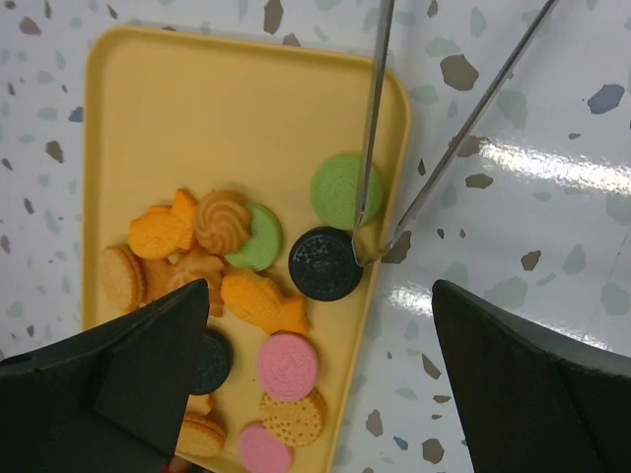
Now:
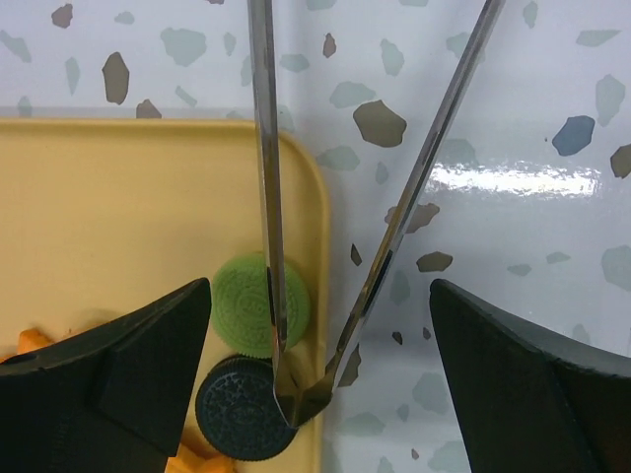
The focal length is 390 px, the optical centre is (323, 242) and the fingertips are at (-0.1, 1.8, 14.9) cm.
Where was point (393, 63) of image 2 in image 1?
[478, 27]
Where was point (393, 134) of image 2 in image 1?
[467, 81]
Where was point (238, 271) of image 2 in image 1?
[336, 165]
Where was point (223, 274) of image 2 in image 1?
[325, 166]
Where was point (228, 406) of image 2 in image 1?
[312, 258]
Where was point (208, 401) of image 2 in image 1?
[299, 253]
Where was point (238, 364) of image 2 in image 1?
[325, 230]
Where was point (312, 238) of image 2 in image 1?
[393, 149]
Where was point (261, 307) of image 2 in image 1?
[348, 193]
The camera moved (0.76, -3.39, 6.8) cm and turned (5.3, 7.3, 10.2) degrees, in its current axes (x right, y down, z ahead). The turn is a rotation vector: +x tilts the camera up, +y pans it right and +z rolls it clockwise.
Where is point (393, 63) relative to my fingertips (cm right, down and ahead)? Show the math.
In image 1: (478, 27)
Lens distortion: small
With the camera's turn undone = (478, 27) rotated by (-5.3, -7.3, -10.2) degrees = (384, 61)
Shift in x = 384 − 393 = -9 px, too small to triangulate
Depth by eye ≈ 14.6 cm
Right of the camera = (x − centre x) × depth / focal length = (393 − 323) × 14.6 / 390 = 2.6 cm
Down from the camera = (y − centre y) × depth / focal length = (63 − 242) × 14.6 / 390 = -6.7 cm
Offset = (right, down, depth) − fingertips = (2.6, -6.7, 14.6) − (-0.1, 1.8, 14.9) = (2.7, -8.5, -0.3) cm
Would the fingertips close on that exact spot? no
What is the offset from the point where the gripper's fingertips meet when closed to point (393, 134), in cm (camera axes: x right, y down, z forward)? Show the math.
In image 1: (467, 81)
Lens distortion: small, but the parallax is too slight for a reliable depth
Depth by eye ≈ 15.0 cm
Right of the camera = (x − centre x) × depth / focal length = (393 − 323) × 15.0 / 390 = 2.7 cm
Down from the camera = (y − centre y) × depth / focal length = (134 − 242) × 15.0 / 390 = -4.2 cm
Offset = (right, down, depth) − fingertips = (2.7, -4.2, 15.0) − (-0.1, 1.8, 14.9) = (2.8, -6.0, 0.1) cm
Would the fingertips close on that exact spot? no
